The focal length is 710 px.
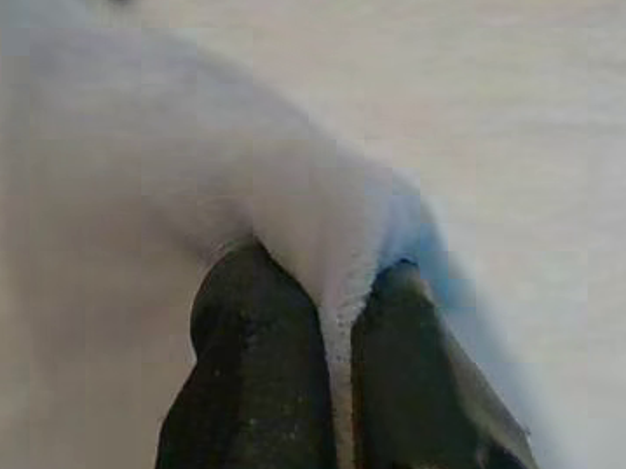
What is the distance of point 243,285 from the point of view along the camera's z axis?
0.250 ft

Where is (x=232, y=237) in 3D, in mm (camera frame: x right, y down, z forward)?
(-10, 0, 92)

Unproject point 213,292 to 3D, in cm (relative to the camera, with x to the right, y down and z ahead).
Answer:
(-1.1, 0.6, 7.8)

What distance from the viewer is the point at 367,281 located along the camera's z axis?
0.07 m

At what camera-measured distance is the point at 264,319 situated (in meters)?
0.07

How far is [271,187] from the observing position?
89 mm

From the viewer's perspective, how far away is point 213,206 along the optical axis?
98 millimetres

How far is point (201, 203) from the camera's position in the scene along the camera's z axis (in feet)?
0.34

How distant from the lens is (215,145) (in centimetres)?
10.5

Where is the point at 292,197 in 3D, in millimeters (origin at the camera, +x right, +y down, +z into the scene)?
(-3, -4, 85)

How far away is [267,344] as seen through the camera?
0.07 meters

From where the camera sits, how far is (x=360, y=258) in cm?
7.4
